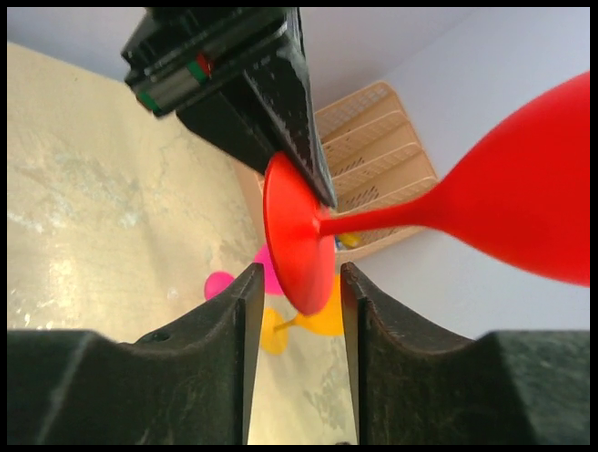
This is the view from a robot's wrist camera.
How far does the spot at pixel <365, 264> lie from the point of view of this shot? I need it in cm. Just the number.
88.0

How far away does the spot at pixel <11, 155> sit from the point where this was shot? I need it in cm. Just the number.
37.5

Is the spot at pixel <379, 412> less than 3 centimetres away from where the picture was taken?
nope

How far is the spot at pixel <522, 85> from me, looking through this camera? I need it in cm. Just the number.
70.7

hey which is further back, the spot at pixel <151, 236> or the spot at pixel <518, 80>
spot at pixel <518, 80>

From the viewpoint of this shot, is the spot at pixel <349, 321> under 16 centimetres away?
yep

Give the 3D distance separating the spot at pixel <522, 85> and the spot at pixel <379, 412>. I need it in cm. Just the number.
82.8

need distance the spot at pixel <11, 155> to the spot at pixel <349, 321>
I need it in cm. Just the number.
43.1

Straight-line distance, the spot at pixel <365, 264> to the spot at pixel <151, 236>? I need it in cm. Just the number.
54.7

